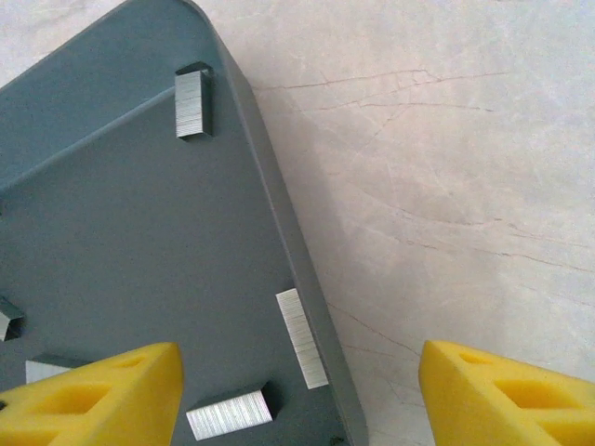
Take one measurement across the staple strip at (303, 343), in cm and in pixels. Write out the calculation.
True size ≈ 3.7 cm
Endpoints: (285, 290), (318, 386)
Size in pixels = sqrt((318 - 285)^2 + (386 - 290)^2) = 102 px
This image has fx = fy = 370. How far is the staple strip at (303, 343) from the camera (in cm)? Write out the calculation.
Distance = focal length * true size / size in pixels = 370 * 3.7 / 102 = 13.4 cm
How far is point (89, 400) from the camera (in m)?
0.071
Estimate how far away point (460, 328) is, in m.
0.123
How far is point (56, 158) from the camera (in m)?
0.182
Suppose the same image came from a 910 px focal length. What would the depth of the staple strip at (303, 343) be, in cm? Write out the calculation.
Distance = focal length * true size / size in pixels = 910 * 3.7 / 102 = 33.0 cm
